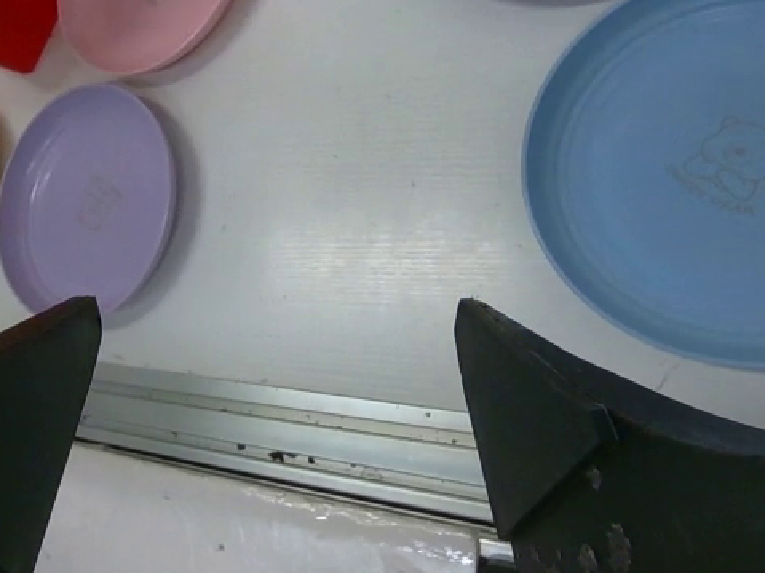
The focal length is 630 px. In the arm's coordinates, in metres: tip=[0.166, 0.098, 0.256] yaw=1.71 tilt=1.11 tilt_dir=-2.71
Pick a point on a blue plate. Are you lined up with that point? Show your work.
Blue plate: pixel (684, 174)
Where the gripper would land if lowered vertically: (504, 327)
Offset right in the image ≈ 0.094 m
Offset up in the image ≈ 0.078 m
Image right, in the arm's axes = (cos(yaw), sin(yaw)) = (cos(1.71), sin(1.71)) = (-0.139, 0.990)
Image up, in the arm's axes = (-sin(yaw), cos(yaw)) = (-0.990, -0.139)
Move = offset right · image right + offset up · image up = 0.094 · (-0.139, 0.990) + 0.078 · (-0.990, -0.139) = (-0.090, 0.082) m
Goal = tip + move = (0.166, 0.098) + (-0.090, 0.082) = (0.076, 0.180) m
Length of the move = √((-0.090)² + 0.082²) = 0.122 m
Lined up (within 0.02 m)? 0.122 ≥ 0.02, so no
